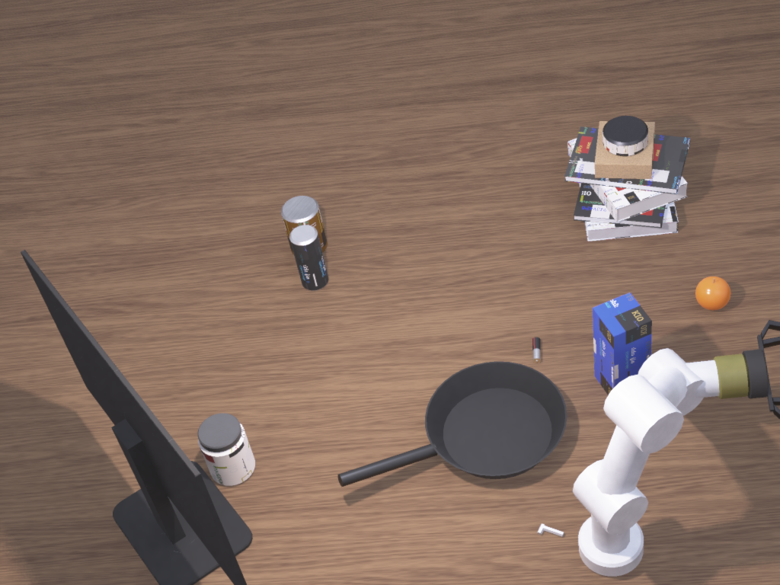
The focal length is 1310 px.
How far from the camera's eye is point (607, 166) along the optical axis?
8.125ft

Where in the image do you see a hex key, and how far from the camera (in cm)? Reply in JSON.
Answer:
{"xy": [550, 530], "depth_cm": 209.8}

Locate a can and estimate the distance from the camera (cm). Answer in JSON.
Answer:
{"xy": [309, 257], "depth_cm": 245.8}

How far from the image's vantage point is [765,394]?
209.2cm

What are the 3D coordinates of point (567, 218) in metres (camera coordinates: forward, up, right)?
(2.570, 0.144, 0.348)

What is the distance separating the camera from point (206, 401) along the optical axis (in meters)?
2.380

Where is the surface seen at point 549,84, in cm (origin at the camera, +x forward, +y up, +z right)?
(285.0, 45.1, 34.6)

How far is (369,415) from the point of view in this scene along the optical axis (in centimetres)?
231.0

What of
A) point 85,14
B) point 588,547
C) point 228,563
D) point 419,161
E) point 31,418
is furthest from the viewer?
point 85,14

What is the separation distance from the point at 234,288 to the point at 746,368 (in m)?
1.002

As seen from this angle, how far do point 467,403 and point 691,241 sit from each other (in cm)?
55.8

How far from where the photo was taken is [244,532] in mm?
2169

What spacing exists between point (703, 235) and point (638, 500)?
0.741 metres

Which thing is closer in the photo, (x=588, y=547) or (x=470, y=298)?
(x=588, y=547)

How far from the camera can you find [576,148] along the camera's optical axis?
2.568 m

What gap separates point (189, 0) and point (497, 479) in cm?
163.3

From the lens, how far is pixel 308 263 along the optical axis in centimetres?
246.8

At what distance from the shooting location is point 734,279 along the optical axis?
2.408 m

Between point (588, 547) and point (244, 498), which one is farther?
point (244, 498)
